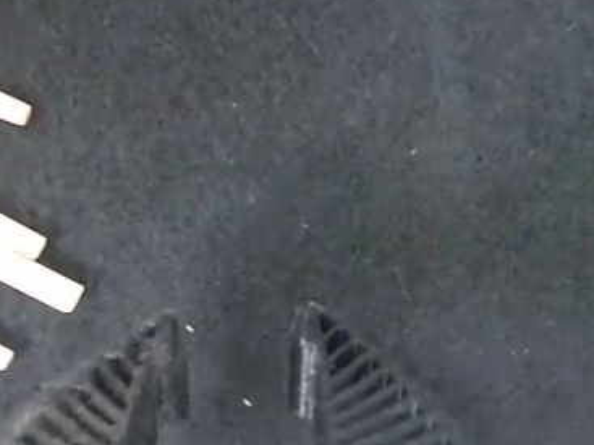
Question: I need the actual distance from the spot at (x=212, y=28) to the spot at (x=285, y=251), not the on-screen one.
[A] 18.7 cm
[B] 2.1 cm
[C] 9.1 cm
[D] 4.4 cm
Answer: D

Question: Does the spot at (x=212, y=28) sit beyond the 20 cm mark from the camera?
[A] Yes
[B] No
Answer: B

Question: Report the depth value at the spot at (x=167, y=52).
[A] 61.5 cm
[B] 13.6 cm
[C] 22.5 cm
[D] 37.2 cm
Answer: B

Question: From where the camera stands, is the spot at (x=115, y=405) or the spot at (x=431, y=60) closer?
[A] the spot at (x=431, y=60)
[B] the spot at (x=115, y=405)
Answer: B

Question: what is distance of the spot at (x=285, y=384) to the camera
[A] 9.9 cm
[B] 14.2 cm
Answer: B

Question: distance camera the spot at (x=285, y=251)
[A] 14.1 cm
[B] 7.9 cm
Answer: A

